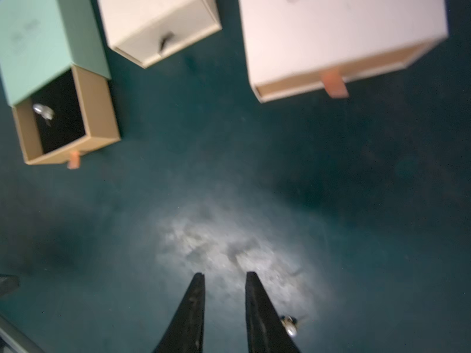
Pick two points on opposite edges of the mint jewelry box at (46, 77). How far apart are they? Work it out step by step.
True size ≈ 10.5 cm
Edges: (3, 88), (106, 62)
Size in pixels = sqrt((106 - 3)^2 + (88 - 62)^2) = 106 px
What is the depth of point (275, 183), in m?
0.157
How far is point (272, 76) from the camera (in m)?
0.116
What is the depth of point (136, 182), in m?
0.200
